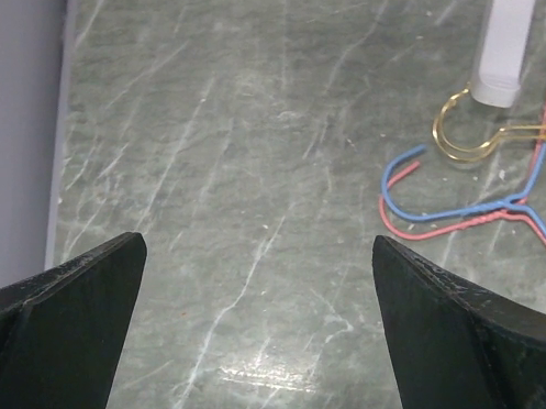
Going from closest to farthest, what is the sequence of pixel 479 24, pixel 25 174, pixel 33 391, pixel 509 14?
pixel 33 391 → pixel 509 14 → pixel 479 24 → pixel 25 174

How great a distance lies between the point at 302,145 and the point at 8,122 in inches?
9.66

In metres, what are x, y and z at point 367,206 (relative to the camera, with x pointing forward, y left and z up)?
(0.344, -0.075, -0.001)

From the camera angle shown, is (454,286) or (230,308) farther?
(230,308)

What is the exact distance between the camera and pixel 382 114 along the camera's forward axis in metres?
0.343

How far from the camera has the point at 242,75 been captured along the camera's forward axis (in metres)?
0.358

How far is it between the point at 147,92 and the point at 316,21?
0.155 m

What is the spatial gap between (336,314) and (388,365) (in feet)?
0.183

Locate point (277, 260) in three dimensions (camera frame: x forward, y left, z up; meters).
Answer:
(0.352, -0.004, -0.045)

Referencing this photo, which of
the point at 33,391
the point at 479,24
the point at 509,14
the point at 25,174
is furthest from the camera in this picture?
the point at 25,174

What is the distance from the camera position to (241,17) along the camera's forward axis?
35.8cm

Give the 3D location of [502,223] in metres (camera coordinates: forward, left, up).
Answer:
(0.330, -0.177, -0.015)

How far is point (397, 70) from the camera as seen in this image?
342 mm

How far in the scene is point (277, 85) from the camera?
354 millimetres

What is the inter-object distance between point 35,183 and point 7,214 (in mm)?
38

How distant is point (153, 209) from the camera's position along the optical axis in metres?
0.366

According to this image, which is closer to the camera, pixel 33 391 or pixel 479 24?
pixel 33 391

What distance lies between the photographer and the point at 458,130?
0.335 meters

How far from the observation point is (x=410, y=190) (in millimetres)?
339

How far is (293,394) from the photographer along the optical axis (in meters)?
0.349

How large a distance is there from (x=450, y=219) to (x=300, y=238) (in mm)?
119

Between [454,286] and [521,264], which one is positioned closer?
[454,286]

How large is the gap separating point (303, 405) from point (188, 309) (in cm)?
12.1
